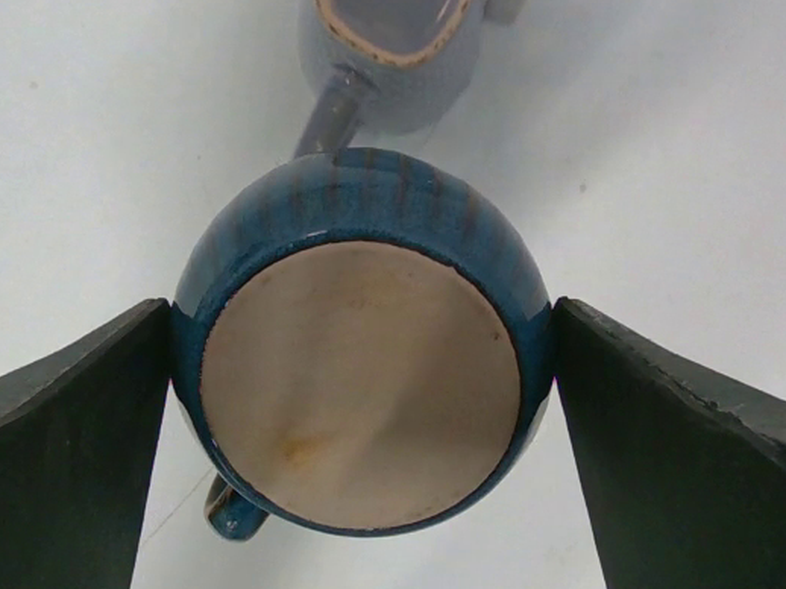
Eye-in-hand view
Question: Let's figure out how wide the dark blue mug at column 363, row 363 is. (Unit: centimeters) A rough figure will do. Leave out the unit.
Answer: 7

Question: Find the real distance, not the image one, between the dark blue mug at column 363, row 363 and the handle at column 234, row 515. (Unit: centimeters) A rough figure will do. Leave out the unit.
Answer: 6

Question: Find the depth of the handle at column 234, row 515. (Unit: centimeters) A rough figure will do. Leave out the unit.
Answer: 15

